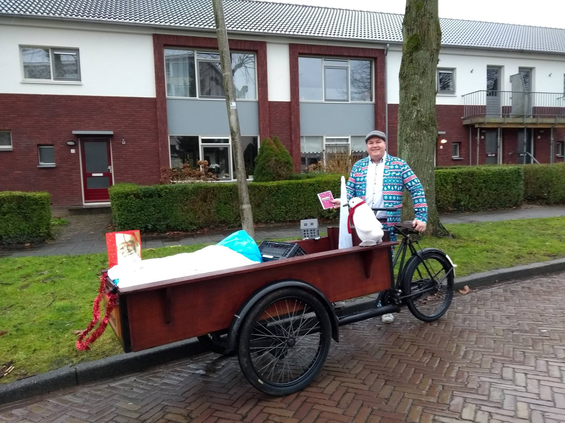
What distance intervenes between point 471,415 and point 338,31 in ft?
56.7

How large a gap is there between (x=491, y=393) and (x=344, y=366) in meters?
1.10

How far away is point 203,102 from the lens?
1573cm

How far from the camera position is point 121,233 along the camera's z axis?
123 inches

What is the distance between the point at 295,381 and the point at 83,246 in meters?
6.99

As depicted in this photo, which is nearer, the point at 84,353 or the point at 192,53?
the point at 84,353

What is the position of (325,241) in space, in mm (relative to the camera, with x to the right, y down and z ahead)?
(417, 287, 3988)

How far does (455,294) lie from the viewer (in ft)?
17.6

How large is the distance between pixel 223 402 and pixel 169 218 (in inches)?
284

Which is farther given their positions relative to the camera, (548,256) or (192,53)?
(192,53)

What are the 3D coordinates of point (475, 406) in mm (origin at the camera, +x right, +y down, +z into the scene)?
(1312, 1325, 2822)

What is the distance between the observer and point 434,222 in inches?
294

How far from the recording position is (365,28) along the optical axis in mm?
18750

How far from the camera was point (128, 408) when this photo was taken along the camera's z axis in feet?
9.89

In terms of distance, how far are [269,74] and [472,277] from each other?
41.9 ft

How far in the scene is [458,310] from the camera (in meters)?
4.76

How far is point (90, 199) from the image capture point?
48.0 feet

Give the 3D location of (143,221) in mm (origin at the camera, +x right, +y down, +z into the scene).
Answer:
(-3234, 234, 9641)

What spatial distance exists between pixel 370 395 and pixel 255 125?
14.2 m

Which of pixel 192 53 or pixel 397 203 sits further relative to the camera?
pixel 192 53

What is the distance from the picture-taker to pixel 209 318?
2.72 metres

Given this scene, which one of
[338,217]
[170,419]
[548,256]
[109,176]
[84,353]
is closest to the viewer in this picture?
[170,419]

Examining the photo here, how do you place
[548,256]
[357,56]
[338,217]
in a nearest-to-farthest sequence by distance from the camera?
[548,256]
[338,217]
[357,56]
